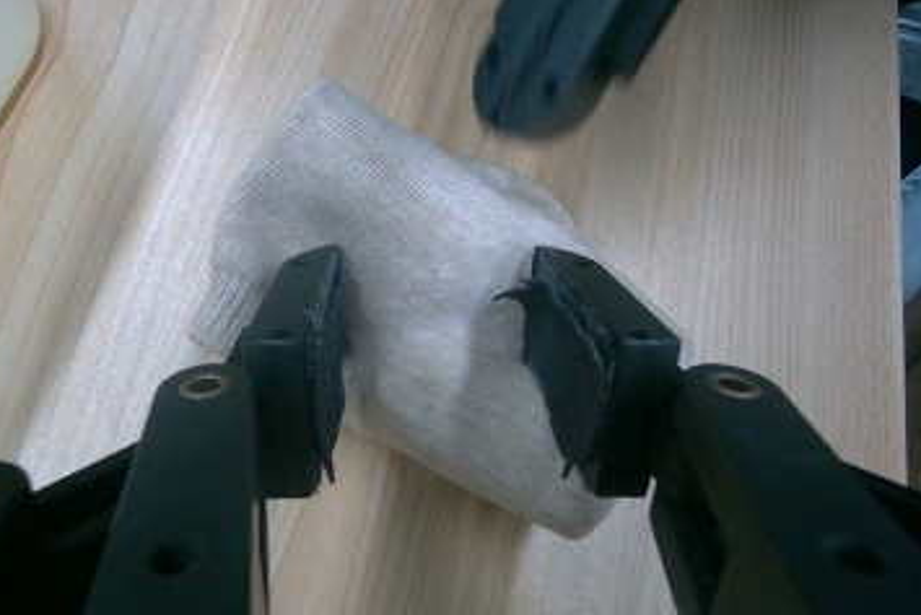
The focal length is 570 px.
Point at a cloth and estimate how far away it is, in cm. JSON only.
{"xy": [437, 221], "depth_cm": 10.0}
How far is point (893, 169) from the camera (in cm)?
14.8
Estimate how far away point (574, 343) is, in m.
0.08
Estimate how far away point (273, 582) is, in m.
0.12
